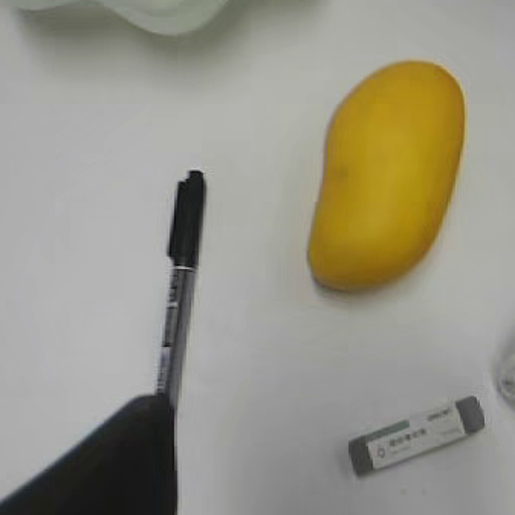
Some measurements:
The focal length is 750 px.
### Which side edge of the image, right or left, would the mango reach first if pushed sideways along the shortest route out?
right

### Would the centre of the photo get closer to the mango if the mango were nudged slightly rightward?
no

### To tow the eraser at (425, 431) toward the nearer side edge of the picture, do you pull it right?
yes

